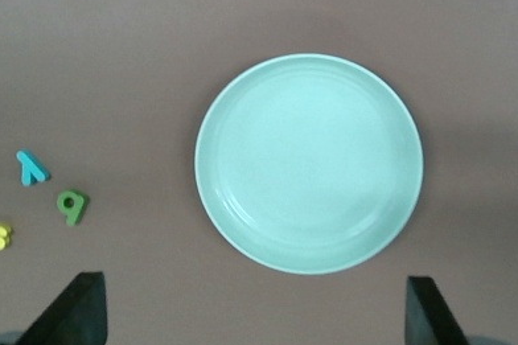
1. Looking at the green plate, how wide is it?
200 mm
2. What distance separates the green plate from the camera?
467 mm
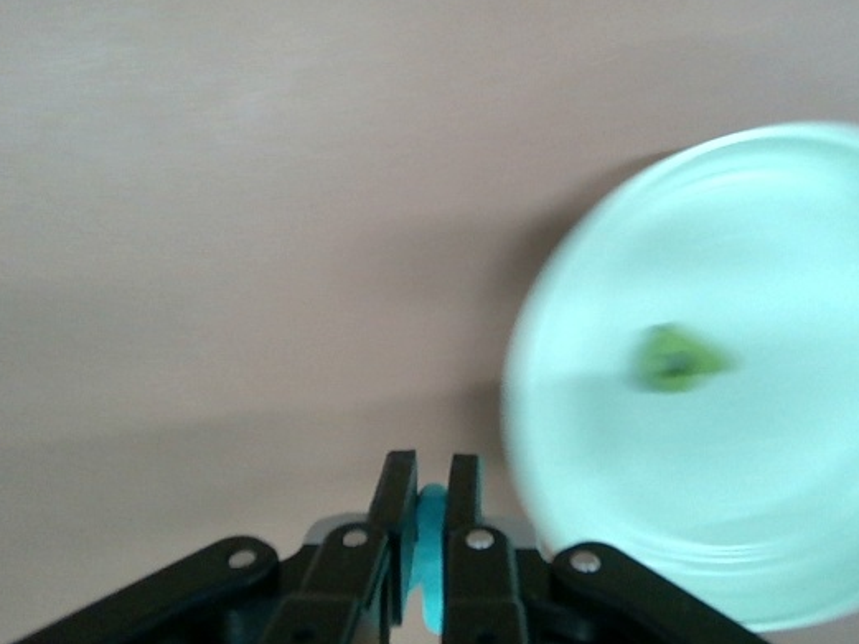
3. Looking at the dark green letter, how wide is it?
28 mm
4. What distance separates the green plate from the camera?
268 mm
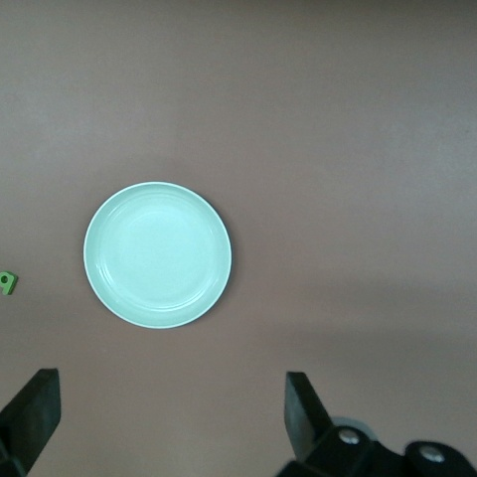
5. What distance separates the green plate from the camera?
534 mm
